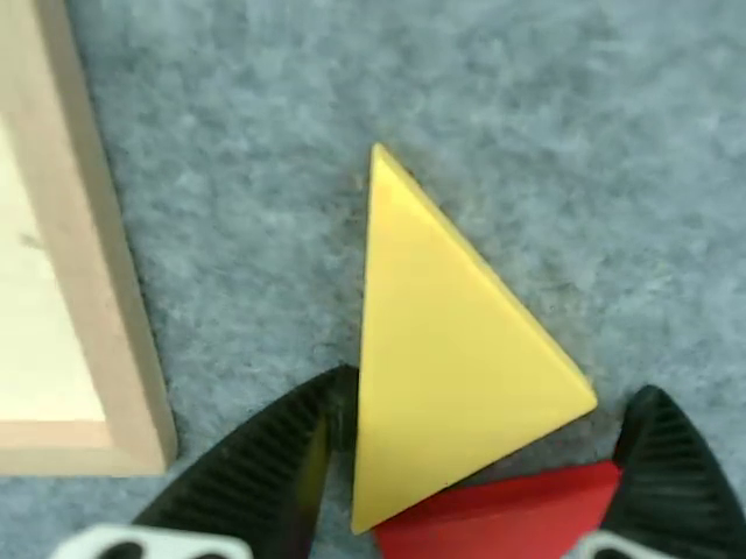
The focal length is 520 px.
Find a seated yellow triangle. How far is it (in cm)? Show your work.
Location: (467, 381)
Edges: (363, 339), (560, 349)
Size in pixels = sqrt((560 - 363)^2 + (349 - 339)^2) = 197 px
Actual size ≈ 3.8 cm
Distance from the camera = focal length * actual size / size in pixels = 520 * 3.8 / 197 = 10.0 cm
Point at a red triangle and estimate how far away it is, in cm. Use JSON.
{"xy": [532, 517], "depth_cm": 12.4}
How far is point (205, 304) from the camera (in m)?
0.103
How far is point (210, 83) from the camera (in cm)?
8.2
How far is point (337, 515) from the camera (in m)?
0.137
